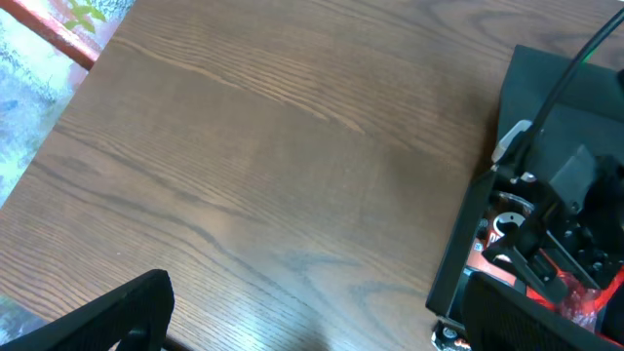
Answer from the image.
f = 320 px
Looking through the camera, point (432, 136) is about 47cm away.
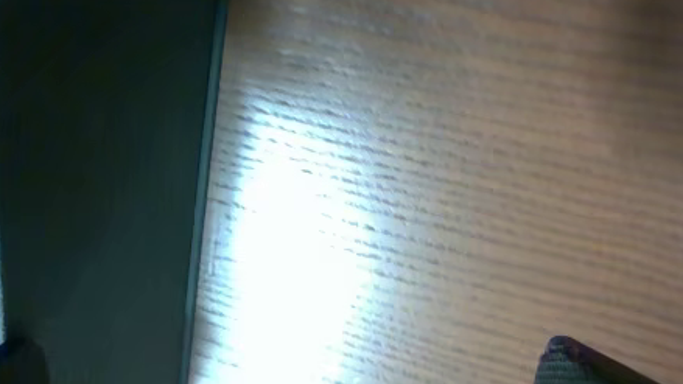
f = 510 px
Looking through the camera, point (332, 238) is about 16cm away.
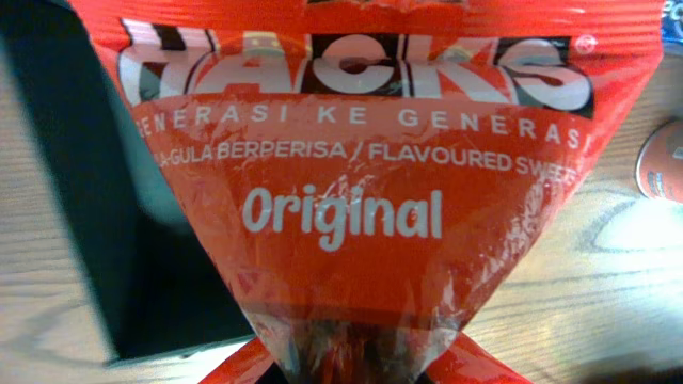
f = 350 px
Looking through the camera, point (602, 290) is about 31cm away.
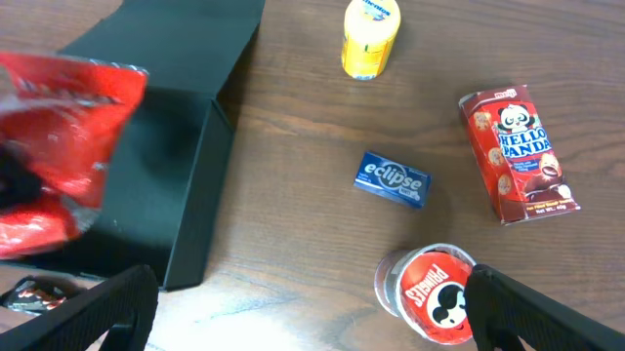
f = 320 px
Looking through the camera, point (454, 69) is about 40cm away.
